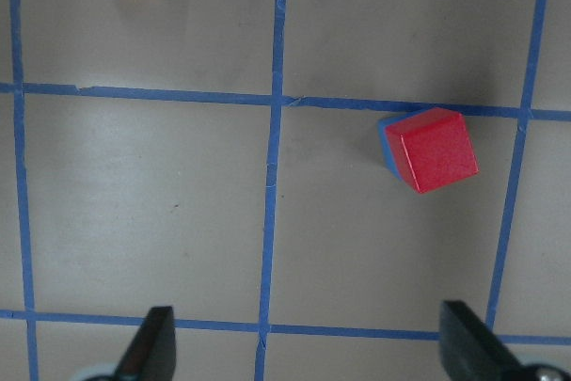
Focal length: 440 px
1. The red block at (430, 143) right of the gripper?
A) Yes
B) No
A) Yes
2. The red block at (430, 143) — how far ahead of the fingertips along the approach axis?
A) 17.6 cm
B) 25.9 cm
A) 17.6 cm
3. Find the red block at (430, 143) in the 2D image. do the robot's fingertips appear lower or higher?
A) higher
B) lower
B) lower
